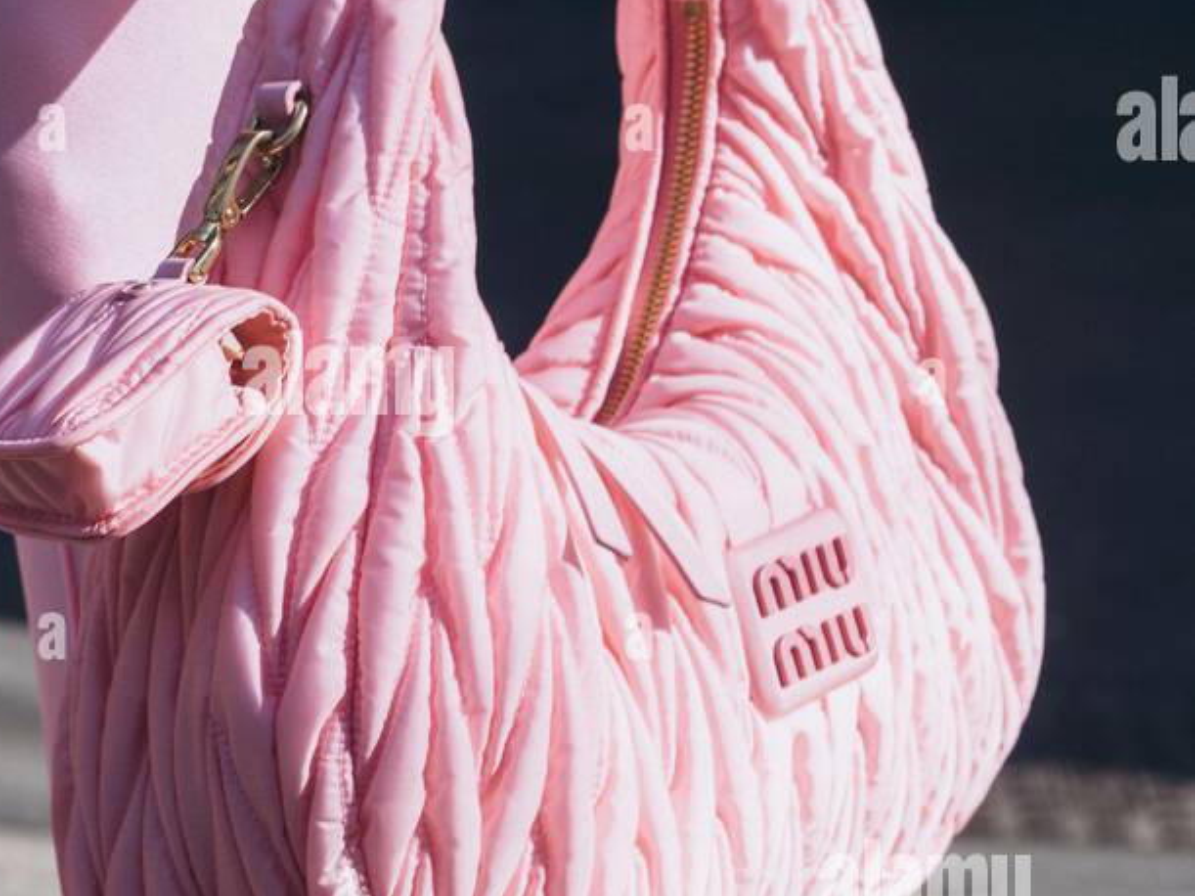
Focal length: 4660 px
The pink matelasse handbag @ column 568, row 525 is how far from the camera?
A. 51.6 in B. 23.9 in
A.

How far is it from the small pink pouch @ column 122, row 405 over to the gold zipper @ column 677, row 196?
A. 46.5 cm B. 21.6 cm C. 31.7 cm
C.

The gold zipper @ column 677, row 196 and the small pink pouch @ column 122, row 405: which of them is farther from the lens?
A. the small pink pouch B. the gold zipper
B.

